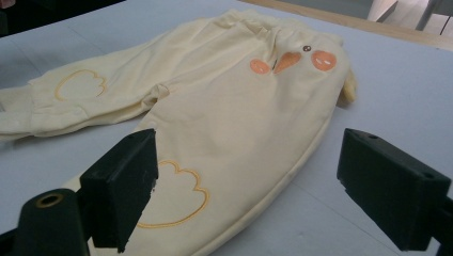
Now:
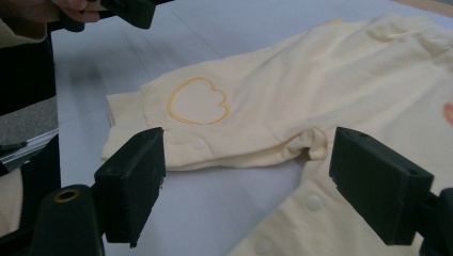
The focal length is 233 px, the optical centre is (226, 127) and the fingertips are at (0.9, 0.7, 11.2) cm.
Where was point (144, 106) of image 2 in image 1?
[32, 94]
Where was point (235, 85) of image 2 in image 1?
[114, 71]
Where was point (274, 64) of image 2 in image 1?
[143, 53]
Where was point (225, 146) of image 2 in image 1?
[98, 109]
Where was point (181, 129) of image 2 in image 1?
[63, 104]
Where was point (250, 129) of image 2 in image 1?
[119, 96]
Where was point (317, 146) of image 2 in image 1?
[162, 96]
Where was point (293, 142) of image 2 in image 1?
[147, 97]
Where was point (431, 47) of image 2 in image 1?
[252, 28]
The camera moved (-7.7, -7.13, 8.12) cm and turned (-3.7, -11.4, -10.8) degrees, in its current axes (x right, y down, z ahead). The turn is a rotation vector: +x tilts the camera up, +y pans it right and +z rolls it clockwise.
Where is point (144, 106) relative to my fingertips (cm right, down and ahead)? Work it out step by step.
In image 1: (32, 94)
Lens distortion: small
With the camera's turn undone = (32, 94) rotated by (3.7, 11.4, 10.8) degrees = (107, 56)
Disparity in y = 56 - 106 = -50 px
Pixels from centre = 56 - 127 = -71 px
Depth = (focal length * move down - pixels from centre * move ahead) / disparity = (233 * (-7.13) - (-71) * 8.12) / (-50) = (-1661.29 - (-576.52)) / (-50) = -1084.77 / (-50) = 21.7 cm
Right of the camera = (x - centre x) * depth / focal length = (144 - 226) * 21.7 / 233 = -7.6 cm
Down from the camera = (y - centre y) * depth / focal length = (106 - 127) * 21.7 / 233 = -2.0 cm
Offset = (right, down, depth) - fingertips = (-7.6, -2.0, 21.7) - (0.9, 0.7, 11.2) = (-8.5, -2.7, 10.5) cm
If I closed now, would that point be between the fingertips? no
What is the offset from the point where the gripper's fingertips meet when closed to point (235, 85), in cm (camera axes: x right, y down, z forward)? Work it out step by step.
In image 1: (114, 71)
Lens distortion: small
With the camera's turn undone = (114, 71) rotated by (3.7, 11.4, 10.8) degrees = (178, 44)
Disparity in x = 178 - 235 = -57 px
Pixels from centre = 178 - 226 = -48 px
Depth = (focal length * move right - pixels from centre * move ahead) / disparity = (233 * (-7.7) - (-48) * 8.12) / (-57) = (-1794.1 - (-389.76)) / (-57) = -1404.34 / (-57) = 24.6 cm
Right of the camera = (x - centre x) * depth / focal length = (235 - 226) * 24.6 / 233 = 1.0 cm
Down from the camera = (y - centre y) * depth / focal length = (85 - 127) * 24.6 / 233 = -4.4 cm
Offset = (right, down, depth) - fingertips = (1.0, -4.4, 24.6) - (0.9, 0.7, 11.2) = (0.1, -5.1, 13.4) cm
If I closed now, would that point be between the fingertips? no
